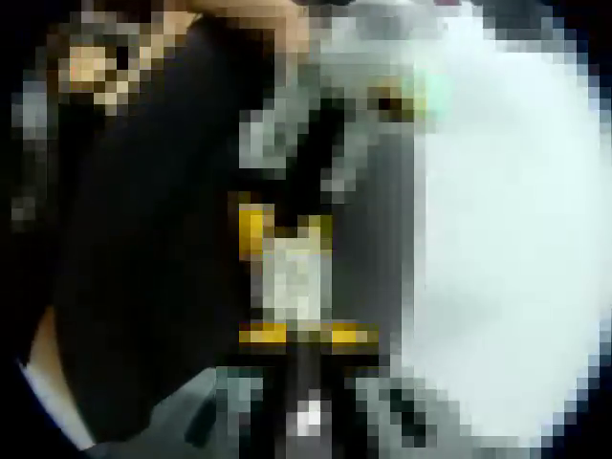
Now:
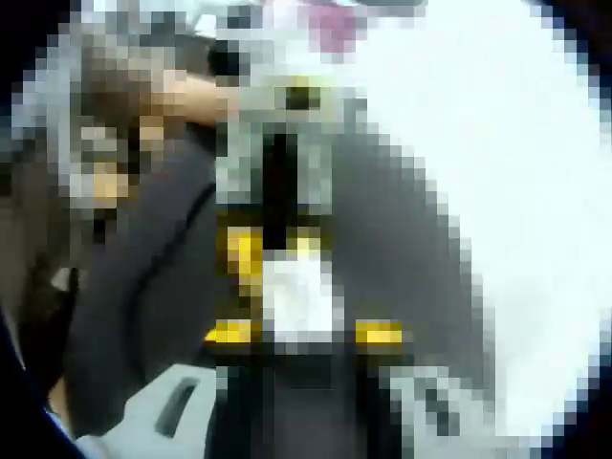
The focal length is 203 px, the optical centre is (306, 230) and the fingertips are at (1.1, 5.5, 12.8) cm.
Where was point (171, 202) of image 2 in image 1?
[173, 138]
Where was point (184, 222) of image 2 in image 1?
[185, 171]
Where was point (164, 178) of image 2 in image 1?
[162, 91]
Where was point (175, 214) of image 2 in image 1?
[175, 160]
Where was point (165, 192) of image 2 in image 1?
[165, 122]
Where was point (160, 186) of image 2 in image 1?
[157, 103]
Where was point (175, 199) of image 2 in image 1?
[176, 135]
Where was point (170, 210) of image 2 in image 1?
[169, 151]
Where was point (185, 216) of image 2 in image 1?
[187, 164]
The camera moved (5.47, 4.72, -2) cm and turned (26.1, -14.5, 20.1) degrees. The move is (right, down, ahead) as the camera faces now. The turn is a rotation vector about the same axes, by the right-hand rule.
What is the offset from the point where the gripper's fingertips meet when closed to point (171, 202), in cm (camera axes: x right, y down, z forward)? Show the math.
Match in image 1: (173, 138)
Lens distortion: significant, but it mostly cancels in the depth
With the camera's turn undone = (173, 138) rotated by (-26.1, 14.5, -20.1) degrees = (237, 273)
Shift in y = 273 - 202 = 71 px
Pixels from centre = 273 - 230 = 43 px
Depth = (focal length * move down - pixels from centre * move ahead) / shift = (203 * 4.72 - 43 * (-2)) / 71 = (958.16 - (-86)) / 71 = 1044.16 / 71 = 14.7 cm
Right of the camera: about -11.8 cm
Down from the camera: about -2.5 cm
From the fingertips = (right, down, depth) - fingertips = (-11.8, -2.5, 14.7) - (1.1, 5.5, 12.8) = (-12.9, -8.0, 1.9) cm
Between the fingers? no
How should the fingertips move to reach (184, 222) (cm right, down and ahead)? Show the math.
Match in image 1: (185, 171)
Lens distortion: significant, but it mostly cancels in the depth
With the camera's turn undone = (185, 171) rotated by (-26.1, 14.5, -20.1) degrees = (249, 298)
Shift in y = 298 - 222 = 76 px
Pixels from centre = 298 - 230 = 68 px
Depth = (focal length * move down - pixels from centre * move ahead) / shift = (203 * 4.72 - 68 * (-2)) / 76 = (958.16 - (-136)) / 76 = 1094.16 / 76 = 14.4 cm
Right of the camera: about -10.1 cm
Down from the camera: about -0.7 cm
From the fingertips = (right, down, depth) - fingertips = (-10.1, -0.7, 14.4) - (1.1, 5.5, 12.8) = (-11.2, -6.2, 1.6) cm
Between the fingers? no
